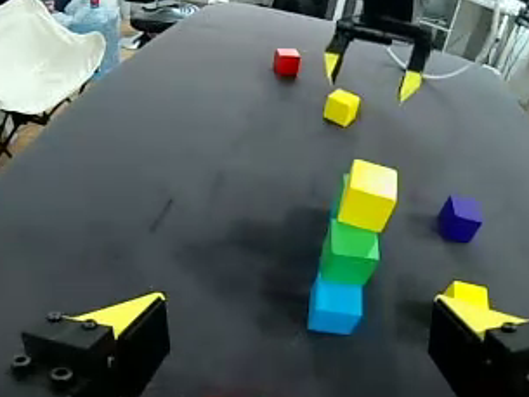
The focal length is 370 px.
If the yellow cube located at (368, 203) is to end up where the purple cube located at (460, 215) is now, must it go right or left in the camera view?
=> right
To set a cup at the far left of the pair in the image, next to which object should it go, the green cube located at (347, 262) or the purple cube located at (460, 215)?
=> the green cube
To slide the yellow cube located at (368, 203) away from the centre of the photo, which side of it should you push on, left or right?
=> left
